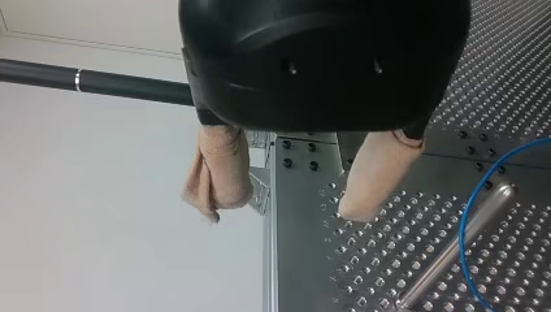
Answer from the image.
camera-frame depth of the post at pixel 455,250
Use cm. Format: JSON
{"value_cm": 27.5}
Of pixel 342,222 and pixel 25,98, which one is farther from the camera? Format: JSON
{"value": "pixel 25,98"}
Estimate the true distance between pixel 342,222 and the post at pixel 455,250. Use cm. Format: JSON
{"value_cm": 13.4}
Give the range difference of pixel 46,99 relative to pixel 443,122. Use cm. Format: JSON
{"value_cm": 90.3}
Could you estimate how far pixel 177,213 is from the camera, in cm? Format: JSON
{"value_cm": 122.0}
